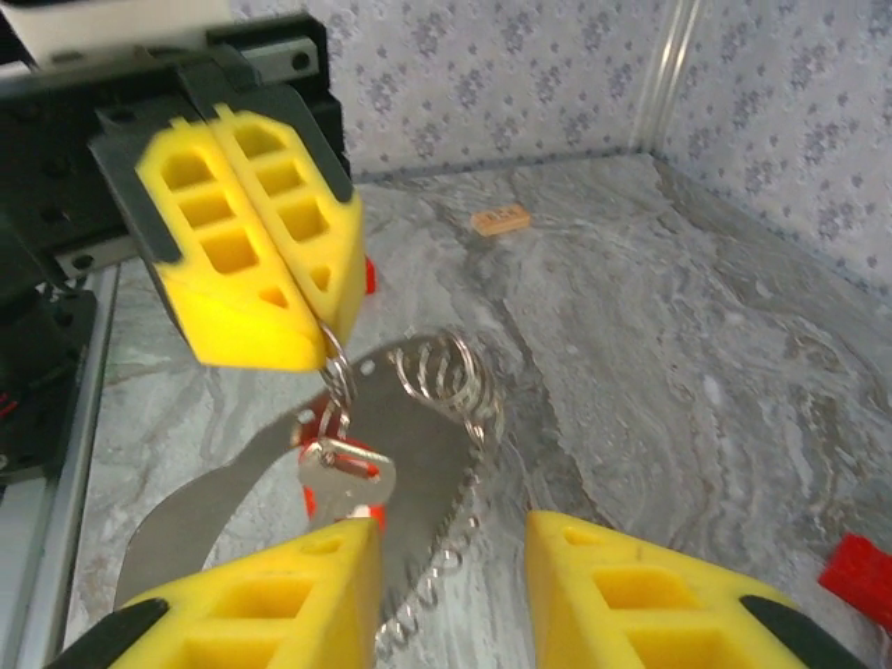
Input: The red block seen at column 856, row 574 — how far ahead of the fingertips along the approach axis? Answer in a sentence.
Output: The forward distance from the fingertips along the gripper's axis to the red block seen at column 856, row 574 is 14.4 centimetres.
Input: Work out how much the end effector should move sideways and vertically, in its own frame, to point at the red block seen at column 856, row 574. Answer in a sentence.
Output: The sideways and vertical offset from the gripper's axis to the red block seen at column 856, row 574 is 22.7 centimetres right and 17.7 centimetres down.
